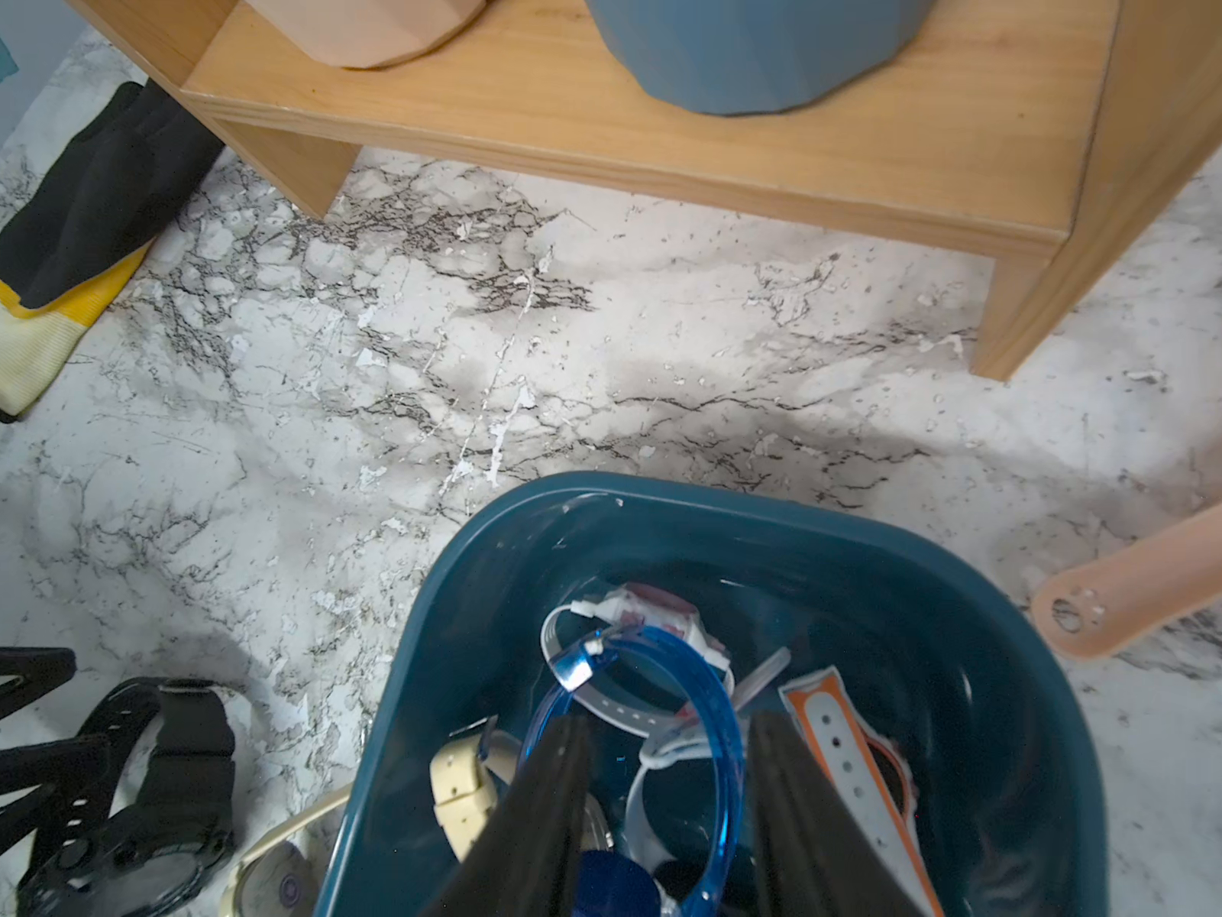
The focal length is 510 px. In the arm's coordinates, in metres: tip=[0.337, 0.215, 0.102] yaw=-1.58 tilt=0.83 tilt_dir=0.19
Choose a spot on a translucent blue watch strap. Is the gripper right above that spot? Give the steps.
Translucent blue watch strap: pixel (696, 675)
Where the gripper would land: (693, 716)
Offset right in the image ≈ 0.002 m
Offset up in the image ≈ 0.010 m
Image right, in the arm's axes = (cos(yaw), sin(yaw)) = (cos(-1.58), sin(-1.58)) = (-0.009, -1.000)
Image up, in the arm's axes = (-sin(yaw), cos(yaw)) = (1.000, -0.009)
Move = offset right × image right + offset up × image up = 0.002 × (-0.009, -1.000) + 0.010 × (1.000, -0.009) = (0.010, -0.002) m
New position = tip + move = (0.337, 0.215) + (0.010, -0.002) = (0.347, 0.213) m
Distance to move = √(0.010² + (-0.002)²) = 0.010 m
Lined up (within 0.02 m)? 0.010 < 0.02, so yes
